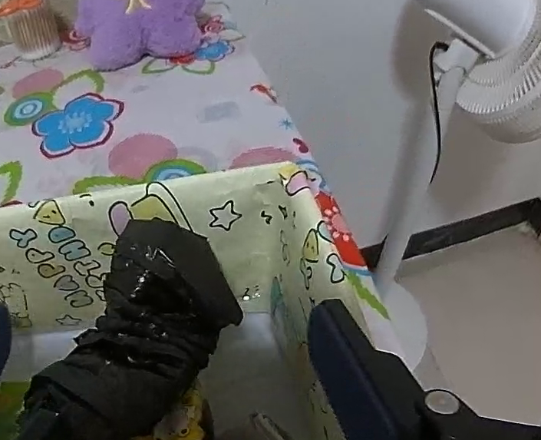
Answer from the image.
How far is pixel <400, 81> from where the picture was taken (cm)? About 76.4 cm.
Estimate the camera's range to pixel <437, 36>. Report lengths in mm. About 722 mm.
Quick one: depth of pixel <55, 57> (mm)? The camera is 474 mm from pixel <55, 57>.
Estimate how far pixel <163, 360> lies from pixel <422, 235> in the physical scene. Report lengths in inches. It's about 42.9 in.
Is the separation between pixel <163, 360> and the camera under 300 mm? yes
